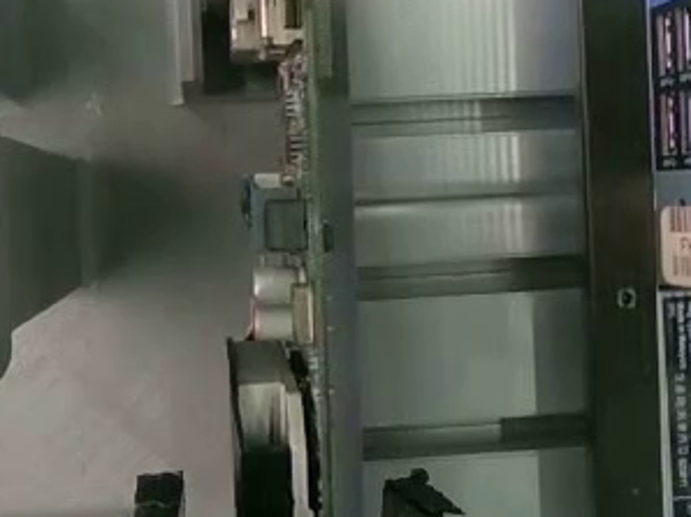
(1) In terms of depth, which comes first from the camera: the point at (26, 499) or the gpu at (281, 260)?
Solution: It looks like the gpu at (281, 260) is nearer.
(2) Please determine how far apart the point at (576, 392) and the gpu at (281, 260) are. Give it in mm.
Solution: Roughly 116 mm.
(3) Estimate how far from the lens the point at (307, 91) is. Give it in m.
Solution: Estimated at 0.142 m.
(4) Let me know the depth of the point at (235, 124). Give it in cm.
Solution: I'd estimate 21.5 cm.
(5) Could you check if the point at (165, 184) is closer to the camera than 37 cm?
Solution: Yes.
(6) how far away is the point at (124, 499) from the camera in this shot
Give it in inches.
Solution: Estimated at 8.6 in.
